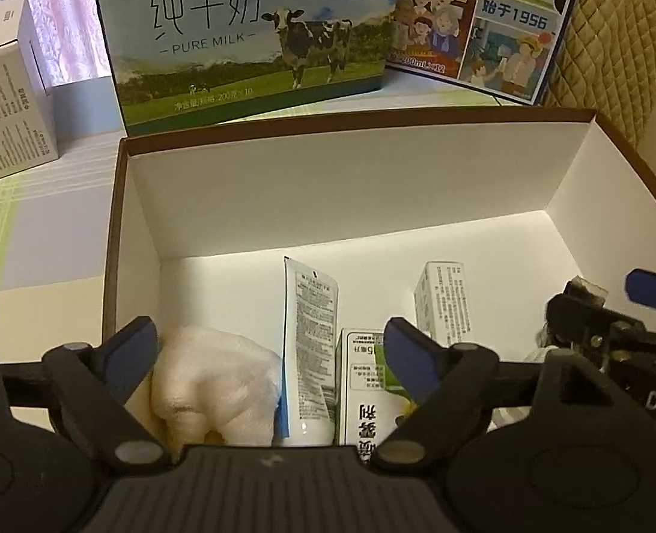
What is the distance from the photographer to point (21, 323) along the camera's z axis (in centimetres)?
27.0

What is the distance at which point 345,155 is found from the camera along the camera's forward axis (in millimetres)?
269

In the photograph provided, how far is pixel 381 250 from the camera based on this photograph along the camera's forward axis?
34.1 cm

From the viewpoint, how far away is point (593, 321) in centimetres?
16.8

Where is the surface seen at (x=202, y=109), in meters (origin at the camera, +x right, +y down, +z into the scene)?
(-0.114, -0.145, 0.385)

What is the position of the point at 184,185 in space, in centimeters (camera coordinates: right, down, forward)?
(-8.6, -4.8, 25.7)

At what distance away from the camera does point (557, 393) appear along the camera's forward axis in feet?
0.26

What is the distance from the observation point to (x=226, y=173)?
0.846 feet

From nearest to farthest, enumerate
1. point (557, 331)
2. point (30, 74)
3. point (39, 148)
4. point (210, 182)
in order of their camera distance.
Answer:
1. point (557, 331)
2. point (210, 182)
3. point (30, 74)
4. point (39, 148)

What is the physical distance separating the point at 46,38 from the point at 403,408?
4.535 feet

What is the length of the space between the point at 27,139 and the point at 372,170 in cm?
30.4

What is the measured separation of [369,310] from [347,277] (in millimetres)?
30

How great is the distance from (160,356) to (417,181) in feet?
0.66

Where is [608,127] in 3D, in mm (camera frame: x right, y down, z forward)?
(218, -97, 283)

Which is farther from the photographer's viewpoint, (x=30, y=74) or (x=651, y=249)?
(x=30, y=74)

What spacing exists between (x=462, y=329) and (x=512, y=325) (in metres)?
0.08

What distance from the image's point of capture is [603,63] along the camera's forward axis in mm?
581

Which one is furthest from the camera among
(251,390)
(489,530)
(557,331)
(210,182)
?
(210,182)

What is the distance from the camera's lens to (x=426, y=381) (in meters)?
0.12

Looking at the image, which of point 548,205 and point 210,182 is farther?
point 548,205

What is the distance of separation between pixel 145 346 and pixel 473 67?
1.565 ft

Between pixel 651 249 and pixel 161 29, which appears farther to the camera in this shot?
pixel 161 29

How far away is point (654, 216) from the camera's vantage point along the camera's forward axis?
257 millimetres
